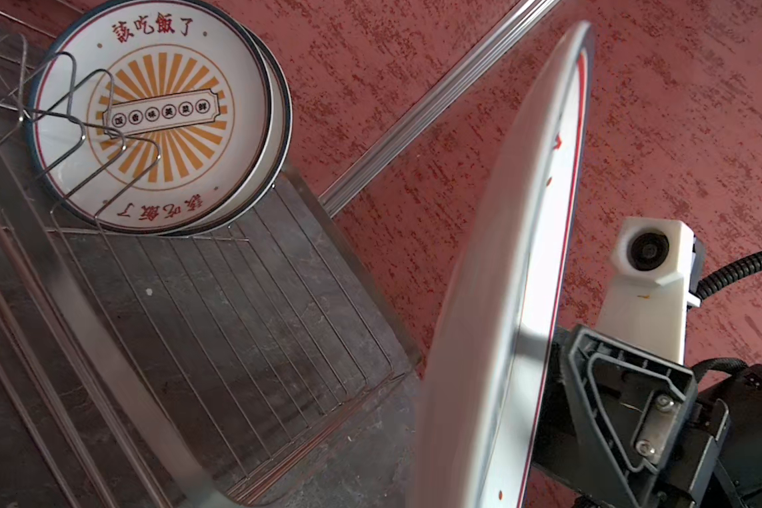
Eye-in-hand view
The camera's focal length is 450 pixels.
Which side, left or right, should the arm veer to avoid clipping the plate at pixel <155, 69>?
right
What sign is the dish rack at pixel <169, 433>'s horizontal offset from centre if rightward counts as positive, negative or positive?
negative
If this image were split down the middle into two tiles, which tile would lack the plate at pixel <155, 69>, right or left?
right
